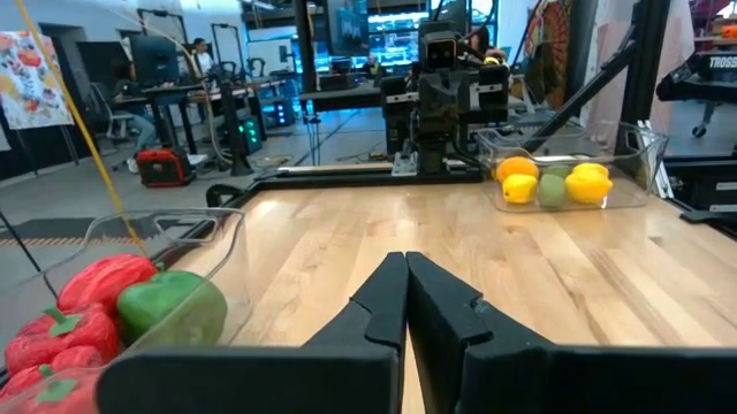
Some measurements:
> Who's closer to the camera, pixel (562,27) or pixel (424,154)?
That would be pixel (424,154).
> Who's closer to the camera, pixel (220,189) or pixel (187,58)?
That would be pixel (220,189).
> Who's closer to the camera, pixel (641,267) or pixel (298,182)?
That would be pixel (641,267).
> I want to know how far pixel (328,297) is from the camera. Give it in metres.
Depth: 0.417 m.
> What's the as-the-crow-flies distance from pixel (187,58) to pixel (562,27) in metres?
Roughly 4.009 m in a straight line.
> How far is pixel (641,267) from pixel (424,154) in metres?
Estimated: 0.430 m.
